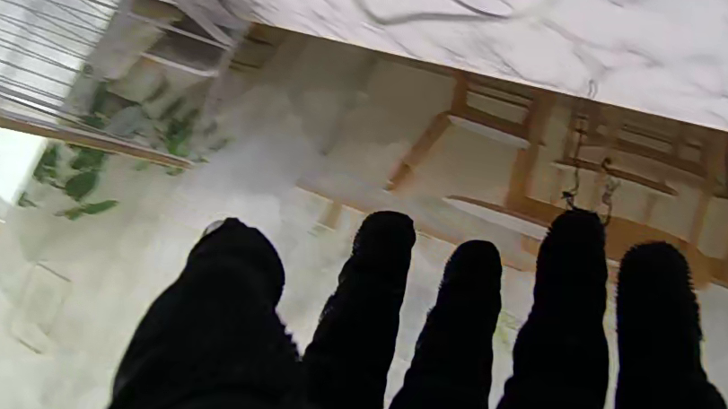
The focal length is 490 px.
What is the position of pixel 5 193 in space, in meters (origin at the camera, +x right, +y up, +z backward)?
(-1.443, 0.050, -2.128)

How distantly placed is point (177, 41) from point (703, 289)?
3.103 feet

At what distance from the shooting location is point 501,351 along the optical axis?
1.930 feet

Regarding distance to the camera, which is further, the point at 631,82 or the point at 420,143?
the point at 420,143

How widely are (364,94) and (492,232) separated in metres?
0.304

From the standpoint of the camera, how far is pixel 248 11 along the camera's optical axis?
20.73 inches

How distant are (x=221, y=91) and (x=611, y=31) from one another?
28.56 inches

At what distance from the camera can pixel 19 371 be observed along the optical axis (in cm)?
86.4

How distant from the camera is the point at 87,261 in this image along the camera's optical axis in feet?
2.839

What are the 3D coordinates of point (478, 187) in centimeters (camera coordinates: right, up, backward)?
(16.0, 2.4, -66.6)

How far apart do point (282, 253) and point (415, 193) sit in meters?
0.213

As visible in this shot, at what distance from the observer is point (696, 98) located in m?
0.318

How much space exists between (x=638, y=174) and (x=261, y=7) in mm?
502

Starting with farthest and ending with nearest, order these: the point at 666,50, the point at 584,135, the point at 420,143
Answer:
the point at 420,143, the point at 584,135, the point at 666,50

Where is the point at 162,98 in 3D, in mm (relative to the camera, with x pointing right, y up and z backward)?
(-364, 196, -930)

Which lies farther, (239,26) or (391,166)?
(391,166)

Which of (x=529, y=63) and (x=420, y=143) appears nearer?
(x=529, y=63)

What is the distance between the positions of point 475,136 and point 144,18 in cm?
71.0

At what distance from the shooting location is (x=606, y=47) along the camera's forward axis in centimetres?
30.1

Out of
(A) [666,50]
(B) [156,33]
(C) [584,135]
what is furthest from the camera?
(B) [156,33]

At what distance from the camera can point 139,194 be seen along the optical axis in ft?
2.836

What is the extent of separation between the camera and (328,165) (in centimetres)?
75.1

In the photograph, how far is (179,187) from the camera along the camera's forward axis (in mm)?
837
